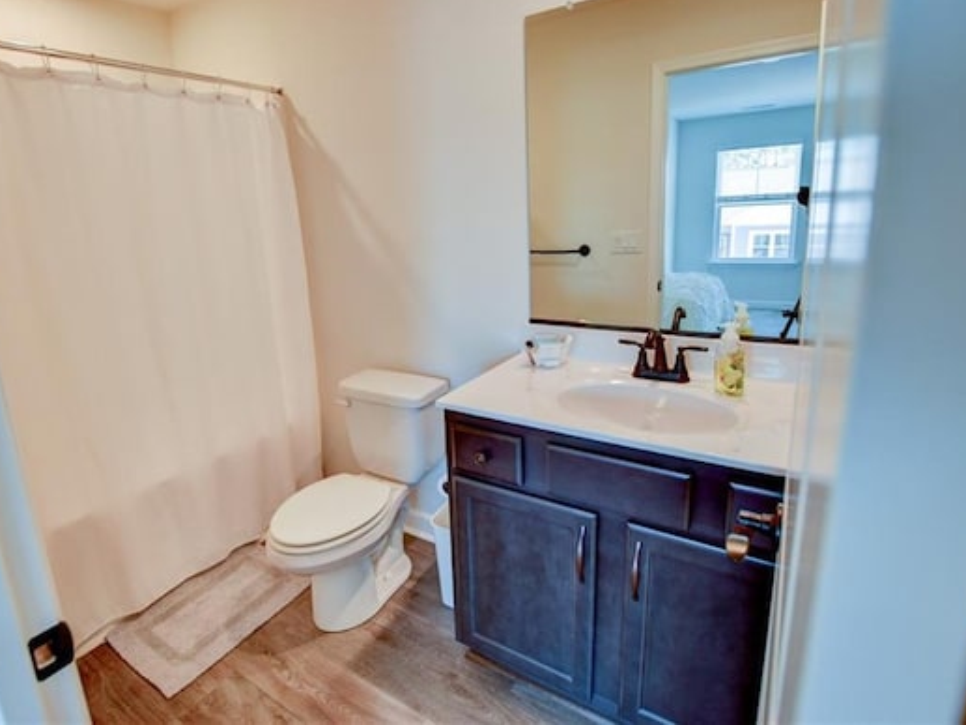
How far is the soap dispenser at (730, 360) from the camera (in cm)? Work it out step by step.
Endpoints: (730, 323), (730, 396)
True span ≈ 19.7 cm
Apparent span = 396 − 323 = 73 px
Focal length ≈ 540 px
Distance from the camera = focal length × true span / apparent span = 540 × 19.7 / 73 = 145.7 cm
